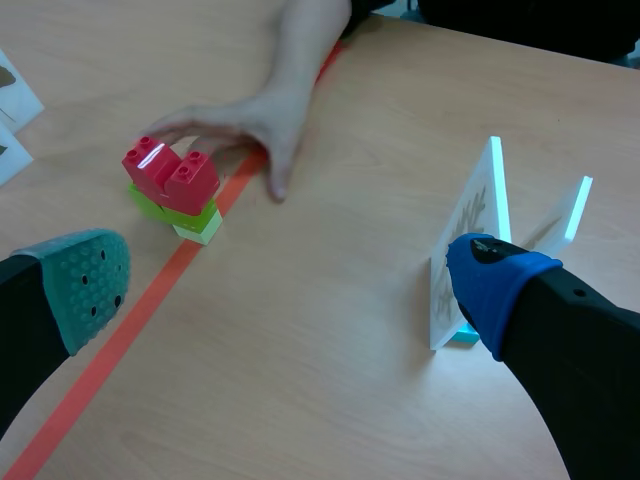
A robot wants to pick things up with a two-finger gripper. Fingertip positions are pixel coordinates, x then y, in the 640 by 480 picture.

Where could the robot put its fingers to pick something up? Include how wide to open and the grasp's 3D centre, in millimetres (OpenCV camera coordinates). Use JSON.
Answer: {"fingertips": [[122, 186], [228, 174]], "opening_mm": 90, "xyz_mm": [-128, -49, 332]}

